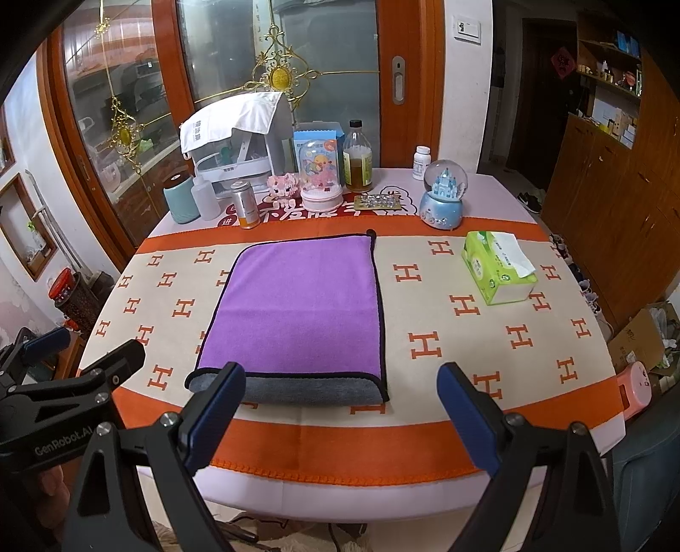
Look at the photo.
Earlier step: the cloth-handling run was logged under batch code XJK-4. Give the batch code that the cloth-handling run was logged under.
XJK-4

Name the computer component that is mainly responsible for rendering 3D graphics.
The graphics processing unit (GPU)

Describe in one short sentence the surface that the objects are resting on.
The objects are on a table covered with a cream and orange cloth with an H pattern.

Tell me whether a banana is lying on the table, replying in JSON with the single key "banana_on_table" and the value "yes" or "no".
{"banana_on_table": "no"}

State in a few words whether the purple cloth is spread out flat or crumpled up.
Spread out flat

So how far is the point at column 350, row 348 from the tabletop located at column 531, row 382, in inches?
11.6 in

